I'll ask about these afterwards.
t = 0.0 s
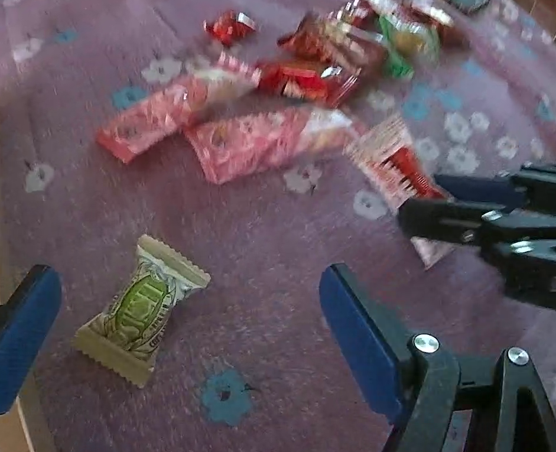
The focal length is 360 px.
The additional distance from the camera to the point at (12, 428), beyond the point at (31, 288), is 0.9in.
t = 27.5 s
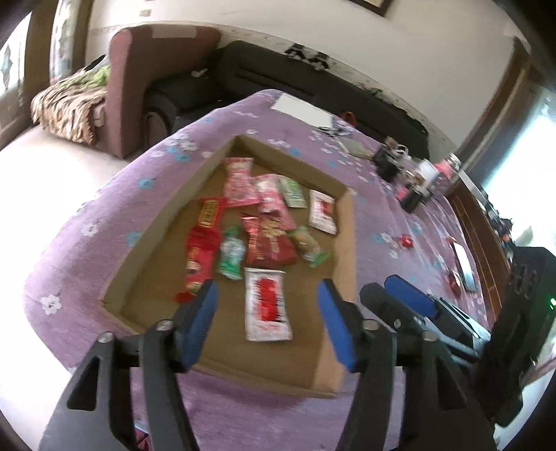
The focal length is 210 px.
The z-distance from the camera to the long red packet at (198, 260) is 7.4in.
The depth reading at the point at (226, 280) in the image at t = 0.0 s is 6.3in.
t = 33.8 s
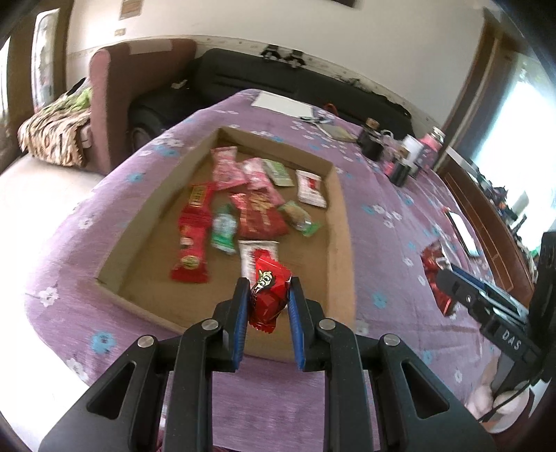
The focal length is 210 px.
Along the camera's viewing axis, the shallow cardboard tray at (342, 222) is 9.7in out.
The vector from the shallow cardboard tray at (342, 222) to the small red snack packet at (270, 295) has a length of 6.8in.
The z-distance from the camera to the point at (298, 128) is 20.0in.
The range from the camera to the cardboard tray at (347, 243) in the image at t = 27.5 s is 10.3in.
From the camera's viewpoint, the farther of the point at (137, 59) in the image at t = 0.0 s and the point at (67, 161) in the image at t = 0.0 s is the point at (137, 59) in the image at t = 0.0 s.
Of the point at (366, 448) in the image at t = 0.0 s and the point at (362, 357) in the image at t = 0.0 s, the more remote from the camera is the point at (366, 448) in the image at t = 0.0 s.
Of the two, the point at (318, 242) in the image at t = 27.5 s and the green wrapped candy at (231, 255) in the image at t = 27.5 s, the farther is the point at (318, 242) in the image at t = 27.5 s.
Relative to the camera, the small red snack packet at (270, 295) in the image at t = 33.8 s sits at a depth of 4.0in.
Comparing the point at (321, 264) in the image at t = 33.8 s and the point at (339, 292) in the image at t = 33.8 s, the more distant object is the point at (321, 264) in the image at t = 33.8 s.
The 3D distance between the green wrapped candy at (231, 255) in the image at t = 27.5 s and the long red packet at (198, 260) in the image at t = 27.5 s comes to 1.3in.
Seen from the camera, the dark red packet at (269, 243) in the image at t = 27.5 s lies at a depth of 8.7in.
